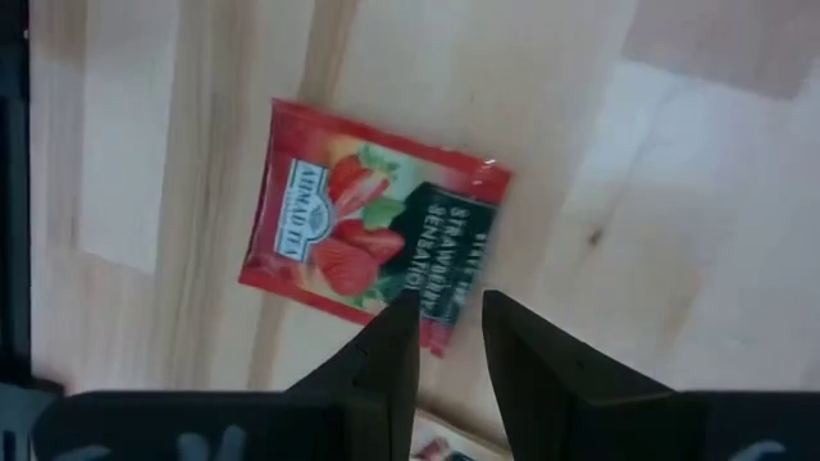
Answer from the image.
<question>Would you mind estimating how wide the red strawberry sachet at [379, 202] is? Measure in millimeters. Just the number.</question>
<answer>74</answer>
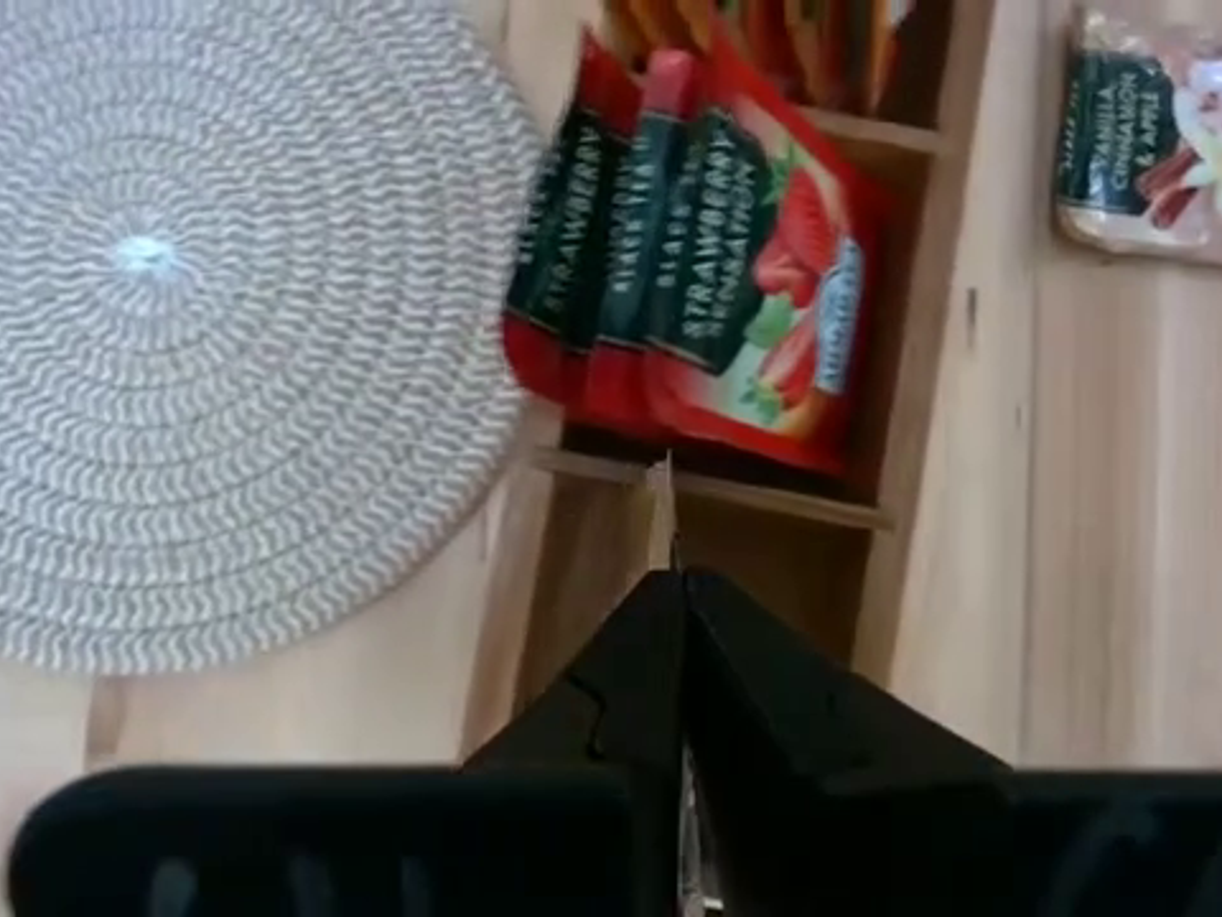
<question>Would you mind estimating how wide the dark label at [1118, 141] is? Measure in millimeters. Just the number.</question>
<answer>29</answer>
